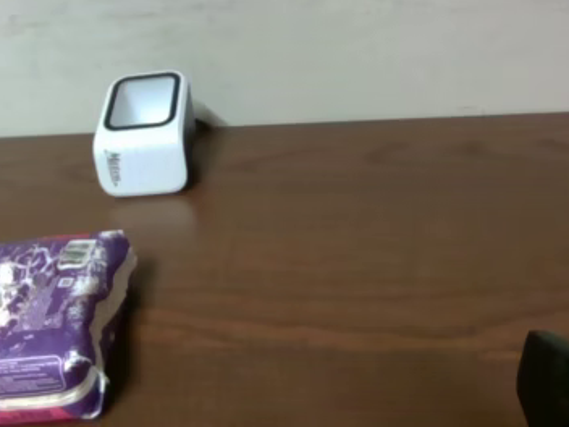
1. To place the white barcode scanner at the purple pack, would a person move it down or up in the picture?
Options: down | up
down
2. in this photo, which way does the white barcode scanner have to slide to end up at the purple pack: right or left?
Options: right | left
left
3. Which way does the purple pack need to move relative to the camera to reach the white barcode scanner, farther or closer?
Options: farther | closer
farther
